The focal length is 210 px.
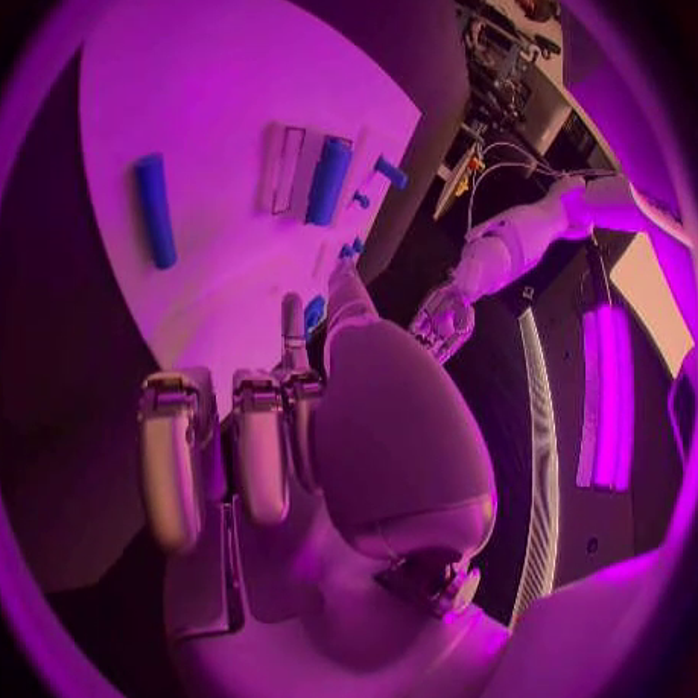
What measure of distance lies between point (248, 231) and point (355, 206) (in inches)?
6.62

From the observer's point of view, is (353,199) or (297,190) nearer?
(297,190)

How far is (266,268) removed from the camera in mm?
188

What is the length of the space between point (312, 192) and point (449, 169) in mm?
1644

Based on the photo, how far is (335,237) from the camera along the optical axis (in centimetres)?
27.0

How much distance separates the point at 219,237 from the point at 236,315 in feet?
0.26

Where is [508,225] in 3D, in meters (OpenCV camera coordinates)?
(0.318, -0.193, 0.306)

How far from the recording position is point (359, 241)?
1.066ft

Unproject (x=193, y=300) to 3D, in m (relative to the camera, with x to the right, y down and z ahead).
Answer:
(-0.119, -0.030, 0.128)

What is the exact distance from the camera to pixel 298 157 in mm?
120

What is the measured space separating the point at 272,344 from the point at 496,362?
1957 millimetres

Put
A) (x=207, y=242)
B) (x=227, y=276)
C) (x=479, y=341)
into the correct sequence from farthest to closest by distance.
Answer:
(x=479, y=341) → (x=227, y=276) → (x=207, y=242)

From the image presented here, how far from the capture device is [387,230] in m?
0.49

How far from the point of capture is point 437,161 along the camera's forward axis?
482mm

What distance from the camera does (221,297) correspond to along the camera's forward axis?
154mm

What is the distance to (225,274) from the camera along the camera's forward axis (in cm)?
14.5

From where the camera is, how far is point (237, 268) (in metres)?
0.15

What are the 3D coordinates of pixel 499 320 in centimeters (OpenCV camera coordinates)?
(174.7, -26.6, 199.9)

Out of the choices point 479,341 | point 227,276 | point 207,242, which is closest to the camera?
point 207,242

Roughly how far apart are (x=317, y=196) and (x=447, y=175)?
1.56 m

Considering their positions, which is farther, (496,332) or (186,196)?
(496,332)

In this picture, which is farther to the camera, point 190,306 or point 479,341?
point 479,341

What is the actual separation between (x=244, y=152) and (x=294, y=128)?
3.5cm
